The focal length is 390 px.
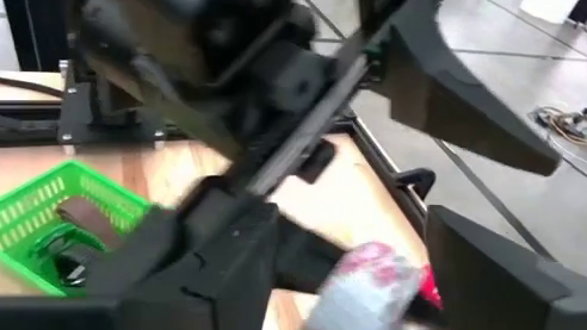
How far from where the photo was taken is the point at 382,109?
2675 millimetres

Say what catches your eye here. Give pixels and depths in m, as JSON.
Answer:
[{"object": "wooden table", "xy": [345, 194], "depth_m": 0.556}]

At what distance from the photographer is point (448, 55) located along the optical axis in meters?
0.141

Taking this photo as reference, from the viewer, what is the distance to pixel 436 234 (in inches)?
3.79

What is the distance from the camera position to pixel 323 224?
1.652 ft

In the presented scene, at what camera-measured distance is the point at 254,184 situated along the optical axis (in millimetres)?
136

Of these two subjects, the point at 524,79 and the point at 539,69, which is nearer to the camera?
the point at 524,79

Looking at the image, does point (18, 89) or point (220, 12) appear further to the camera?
point (18, 89)

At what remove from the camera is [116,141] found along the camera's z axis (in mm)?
522

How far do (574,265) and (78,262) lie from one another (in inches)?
86.02

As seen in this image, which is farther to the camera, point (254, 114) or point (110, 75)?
point (110, 75)

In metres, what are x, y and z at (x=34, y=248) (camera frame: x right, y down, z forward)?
(-0.231, 0.074, 0.359)

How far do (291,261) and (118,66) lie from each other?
0.125 m

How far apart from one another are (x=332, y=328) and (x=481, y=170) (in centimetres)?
247.1

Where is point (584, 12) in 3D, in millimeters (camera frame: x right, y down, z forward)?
(4163, -2185, 5222)

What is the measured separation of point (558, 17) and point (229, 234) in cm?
681.1

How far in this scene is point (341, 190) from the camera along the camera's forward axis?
0.561 meters

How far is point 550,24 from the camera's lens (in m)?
5.167
